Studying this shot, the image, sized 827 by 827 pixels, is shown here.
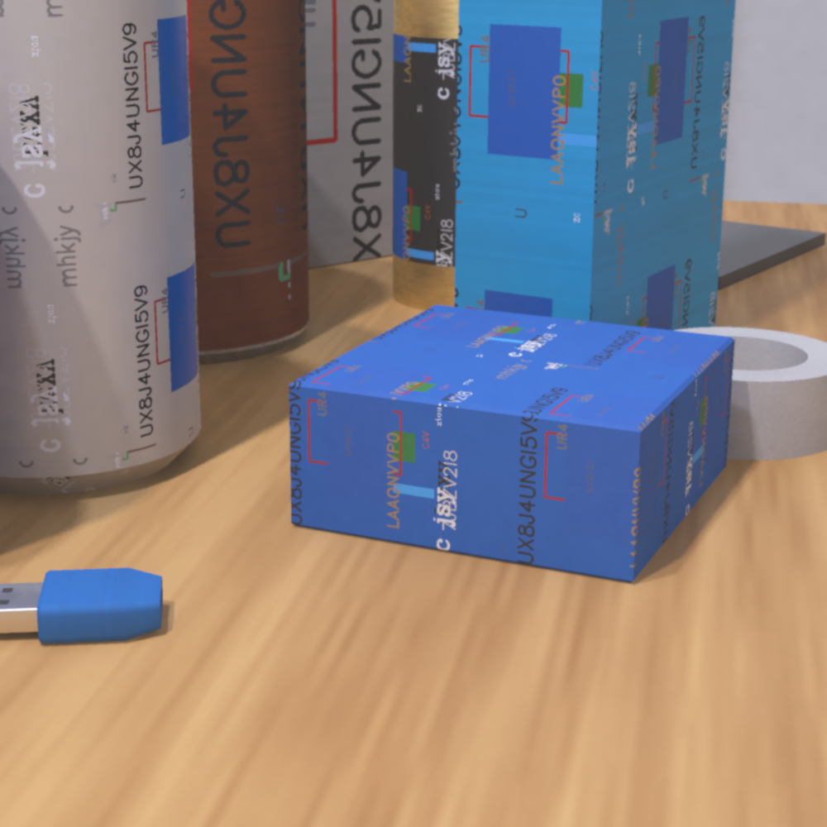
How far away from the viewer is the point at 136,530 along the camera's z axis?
33.8cm

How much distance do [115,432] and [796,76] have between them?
1607mm

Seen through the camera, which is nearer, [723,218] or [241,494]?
[241,494]

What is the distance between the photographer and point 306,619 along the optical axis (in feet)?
0.97

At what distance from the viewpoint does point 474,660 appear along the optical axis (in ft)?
0.92

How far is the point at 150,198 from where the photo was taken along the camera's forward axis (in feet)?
1.14

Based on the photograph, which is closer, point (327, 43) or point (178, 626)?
point (178, 626)

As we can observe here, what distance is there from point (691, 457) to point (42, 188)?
0.473 feet

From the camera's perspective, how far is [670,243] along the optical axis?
1.468 feet

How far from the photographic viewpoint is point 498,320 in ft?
1.25

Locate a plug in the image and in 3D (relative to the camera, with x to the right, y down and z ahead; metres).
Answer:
(83, 605), at (-0.057, 0.033, 0.284)

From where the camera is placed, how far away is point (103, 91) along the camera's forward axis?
333 mm

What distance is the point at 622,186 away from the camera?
413 mm

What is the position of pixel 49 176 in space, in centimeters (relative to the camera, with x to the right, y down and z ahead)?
(-7.3, -4.8, 33.2)

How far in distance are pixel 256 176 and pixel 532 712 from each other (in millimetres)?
225

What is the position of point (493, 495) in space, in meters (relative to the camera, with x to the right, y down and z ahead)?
(0.015, 0.016, 0.319)

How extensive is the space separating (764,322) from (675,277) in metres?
0.07
